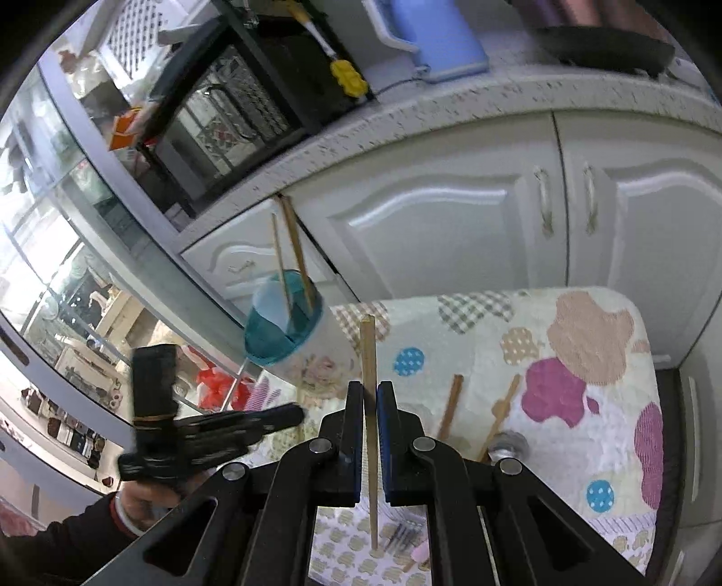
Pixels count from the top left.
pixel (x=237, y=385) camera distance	881 millimeters
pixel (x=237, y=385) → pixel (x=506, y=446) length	881 millimeters
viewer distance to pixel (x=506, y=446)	226 millimeters
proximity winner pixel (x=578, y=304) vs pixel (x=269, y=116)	pixel (x=578, y=304)
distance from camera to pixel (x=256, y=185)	407 millimeters
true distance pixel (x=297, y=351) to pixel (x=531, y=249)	373 millimeters
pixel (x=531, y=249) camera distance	371 millimeters
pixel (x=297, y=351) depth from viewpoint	288 millimeters
